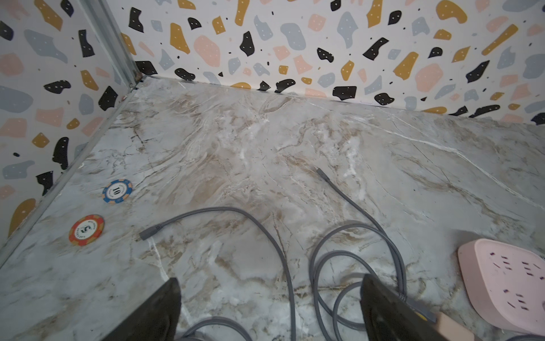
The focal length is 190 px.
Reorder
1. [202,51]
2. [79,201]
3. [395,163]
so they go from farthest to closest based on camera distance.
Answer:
[202,51]
[395,163]
[79,201]

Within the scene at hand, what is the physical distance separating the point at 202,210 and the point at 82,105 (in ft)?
1.112

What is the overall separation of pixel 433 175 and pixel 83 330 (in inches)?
21.86

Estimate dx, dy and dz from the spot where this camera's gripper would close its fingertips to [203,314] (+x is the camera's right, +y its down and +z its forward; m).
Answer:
(-0.076, 0.098, 0.126)

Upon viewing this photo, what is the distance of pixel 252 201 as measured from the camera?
0.303 meters

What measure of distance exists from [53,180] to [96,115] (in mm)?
145

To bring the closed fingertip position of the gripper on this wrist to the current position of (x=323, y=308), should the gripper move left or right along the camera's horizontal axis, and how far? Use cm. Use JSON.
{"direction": "right", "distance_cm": 6.6}

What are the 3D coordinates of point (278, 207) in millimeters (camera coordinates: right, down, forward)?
(15, 44, 301)

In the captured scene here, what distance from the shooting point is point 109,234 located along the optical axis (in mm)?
263

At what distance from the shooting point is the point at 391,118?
44.0 cm

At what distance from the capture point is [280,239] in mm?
273

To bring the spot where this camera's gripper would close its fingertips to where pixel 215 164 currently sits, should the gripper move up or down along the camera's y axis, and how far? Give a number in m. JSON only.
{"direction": "up", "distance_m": 0.071}

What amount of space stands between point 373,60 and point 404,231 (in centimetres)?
34.3

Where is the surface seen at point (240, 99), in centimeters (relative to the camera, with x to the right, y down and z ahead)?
(-6.7, -16.8, 44.2)

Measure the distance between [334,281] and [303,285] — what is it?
0.139 feet

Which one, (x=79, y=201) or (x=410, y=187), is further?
(x=410, y=187)

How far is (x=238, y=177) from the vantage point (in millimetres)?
326

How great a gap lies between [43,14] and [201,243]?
16.75 inches

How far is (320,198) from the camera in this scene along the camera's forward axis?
1.031ft

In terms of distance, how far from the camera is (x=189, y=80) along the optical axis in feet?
1.630

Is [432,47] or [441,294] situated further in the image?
[432,47]

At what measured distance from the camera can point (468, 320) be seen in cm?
23.5

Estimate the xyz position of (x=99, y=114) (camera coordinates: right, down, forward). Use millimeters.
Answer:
(-368, -127, 416)

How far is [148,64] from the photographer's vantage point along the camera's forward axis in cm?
47.6

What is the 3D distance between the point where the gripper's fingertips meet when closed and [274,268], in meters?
0.169

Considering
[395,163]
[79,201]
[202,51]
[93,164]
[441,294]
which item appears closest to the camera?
[441,294]

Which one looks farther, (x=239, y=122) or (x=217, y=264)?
(x=239, y=122)
